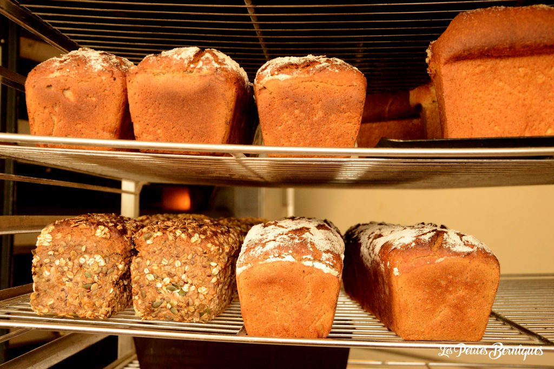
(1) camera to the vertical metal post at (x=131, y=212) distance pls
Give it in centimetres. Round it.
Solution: approximately 86 centimetres
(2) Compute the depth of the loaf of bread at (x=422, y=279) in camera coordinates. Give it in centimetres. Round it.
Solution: approximately 54 centimetres
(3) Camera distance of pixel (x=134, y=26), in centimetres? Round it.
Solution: approximately 63 centimetres
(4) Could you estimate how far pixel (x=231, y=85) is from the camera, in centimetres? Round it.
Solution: approximately 55 centimetres
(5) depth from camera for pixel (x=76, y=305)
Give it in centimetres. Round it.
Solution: approximately 56 centimetres
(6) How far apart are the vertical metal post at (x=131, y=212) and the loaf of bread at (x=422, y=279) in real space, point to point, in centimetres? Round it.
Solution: approximately 50 centimetres
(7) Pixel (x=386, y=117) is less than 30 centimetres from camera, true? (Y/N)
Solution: N
